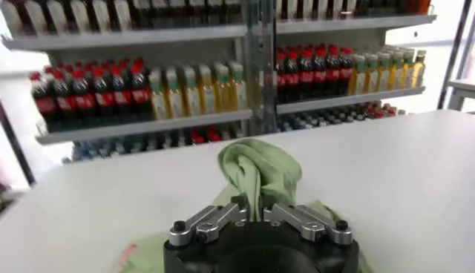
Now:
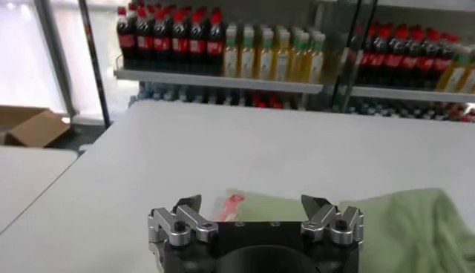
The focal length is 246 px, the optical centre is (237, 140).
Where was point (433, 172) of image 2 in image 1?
[337, 172]
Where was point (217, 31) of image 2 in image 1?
[139, 79]
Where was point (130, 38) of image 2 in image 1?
[49, 101]
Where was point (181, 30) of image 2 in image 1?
[104, 84]
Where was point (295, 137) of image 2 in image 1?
[215, 169]
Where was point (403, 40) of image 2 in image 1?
[310, 58]
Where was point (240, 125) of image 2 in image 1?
[161, 168]
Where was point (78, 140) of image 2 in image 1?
hidden
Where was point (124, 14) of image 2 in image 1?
[38, 79]
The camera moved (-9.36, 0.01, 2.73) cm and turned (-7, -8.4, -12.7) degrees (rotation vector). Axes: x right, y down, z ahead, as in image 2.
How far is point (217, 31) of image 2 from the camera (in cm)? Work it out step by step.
Same point in image 1: (139, 79)
Lens distortion: small
Corrected for the turn = (139, 79) rotated by (7, 8.4, 12.7) degrees = (194, 33)
Shift in x = 194 - 217 = -23 px
Pixels from centre = 194 - 237 = -43 px
Depth = (focal length · move right - pixels from centre · move ahead) / shift = (246 · (-9.36) - (-43) · 2.73) / (-23) = (-2302.56 - (-117.39)) / (-23) = -2185.17 / (-23) = 95.0 cm
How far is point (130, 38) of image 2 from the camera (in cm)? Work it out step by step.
Same point in image 1: (49, 101)
Lens distortion: small
Corrected for the turn = (49, 101) rotated by (7, 8.4, 12.7) degrees = (110, 40)
Shift in x = 110 - 130 = -20 px
Pixels from centre = 110 - 237 = -127 px
Depth = (focal length · move right - pixels from centre · move ahead) / shift = (246 · (-9.36) - (-127) · 2.73) / (-20) = (-2302.56 - (-346.71)) / (-20) = -1955.85 / (-20) = 97.8 cm
